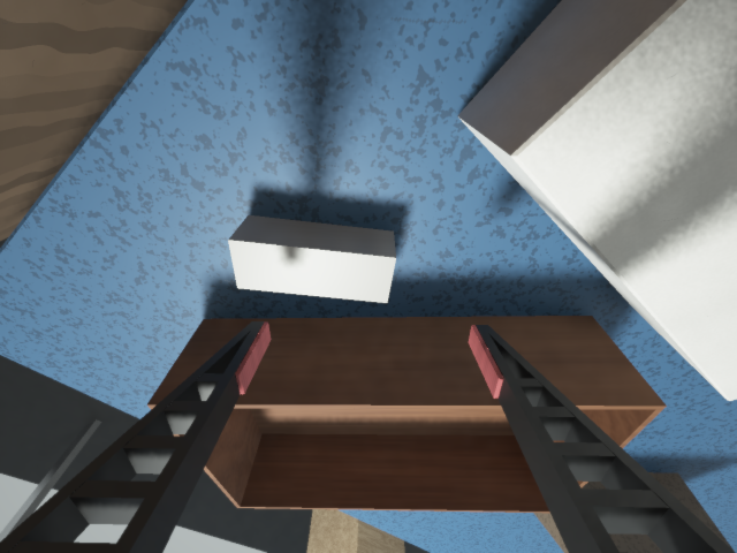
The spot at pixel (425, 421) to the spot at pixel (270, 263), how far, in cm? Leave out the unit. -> 18.5
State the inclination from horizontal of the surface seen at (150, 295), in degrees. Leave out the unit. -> 0
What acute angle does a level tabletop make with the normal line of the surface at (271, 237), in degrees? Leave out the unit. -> 0
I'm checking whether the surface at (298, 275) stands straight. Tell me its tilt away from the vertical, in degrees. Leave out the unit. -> 90
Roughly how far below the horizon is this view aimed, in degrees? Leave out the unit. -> 53
